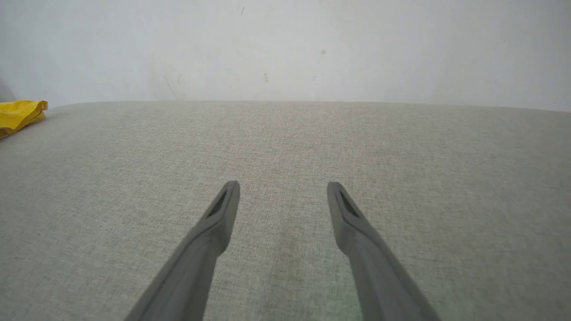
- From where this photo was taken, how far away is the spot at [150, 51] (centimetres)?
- around 51 centimetres
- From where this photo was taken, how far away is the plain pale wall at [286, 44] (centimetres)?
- around 43 centimetres
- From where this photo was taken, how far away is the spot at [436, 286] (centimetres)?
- around 10 centimetres
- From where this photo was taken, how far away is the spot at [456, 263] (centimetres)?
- around 11 centimetres
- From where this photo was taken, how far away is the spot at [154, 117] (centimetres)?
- around 31 centimetres
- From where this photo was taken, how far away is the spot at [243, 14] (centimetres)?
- around 42 centimetres
